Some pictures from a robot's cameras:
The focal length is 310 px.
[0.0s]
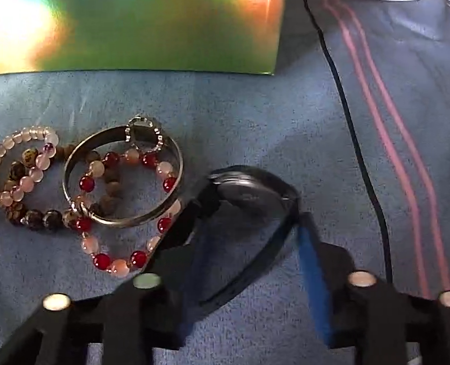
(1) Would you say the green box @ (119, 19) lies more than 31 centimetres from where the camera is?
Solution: Nope.
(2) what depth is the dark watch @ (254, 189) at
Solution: 12.6 centimetres.
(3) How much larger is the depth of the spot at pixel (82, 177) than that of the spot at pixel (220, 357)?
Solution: 2.5 centimetres.
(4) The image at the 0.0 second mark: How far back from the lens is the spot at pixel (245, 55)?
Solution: 16.8 centimetres.
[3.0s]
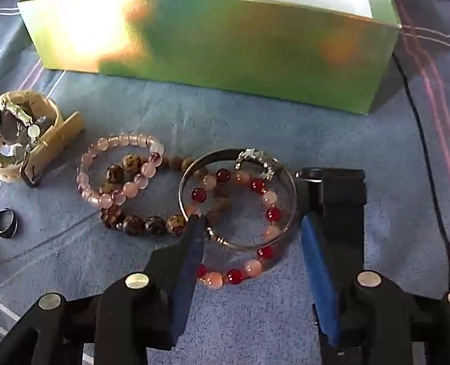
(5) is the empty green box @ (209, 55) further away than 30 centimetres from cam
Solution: Nope.
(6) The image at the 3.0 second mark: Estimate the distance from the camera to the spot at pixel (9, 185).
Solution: 17.9 centimetres.
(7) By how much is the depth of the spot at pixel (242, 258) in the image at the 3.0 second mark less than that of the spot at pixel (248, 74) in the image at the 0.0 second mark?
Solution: 3.2 centimetres.
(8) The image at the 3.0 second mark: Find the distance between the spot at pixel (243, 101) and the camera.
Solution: 20.5 centimetres.
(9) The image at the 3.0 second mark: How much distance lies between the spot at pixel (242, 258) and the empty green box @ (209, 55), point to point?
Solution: 12.3 centimetres.
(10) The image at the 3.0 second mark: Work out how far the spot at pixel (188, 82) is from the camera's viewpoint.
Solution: 21.0 centimetres.
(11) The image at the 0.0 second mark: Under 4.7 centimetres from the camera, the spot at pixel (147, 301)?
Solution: Nope.
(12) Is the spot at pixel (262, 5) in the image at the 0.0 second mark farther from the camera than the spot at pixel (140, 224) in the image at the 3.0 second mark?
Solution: Nope.
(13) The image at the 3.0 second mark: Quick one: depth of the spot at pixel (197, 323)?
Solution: 13.7 centimetres.
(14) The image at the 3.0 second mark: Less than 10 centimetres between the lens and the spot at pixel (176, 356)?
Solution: Nope.
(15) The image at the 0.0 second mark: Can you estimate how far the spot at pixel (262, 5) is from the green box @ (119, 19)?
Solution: 8.1 centimetres.
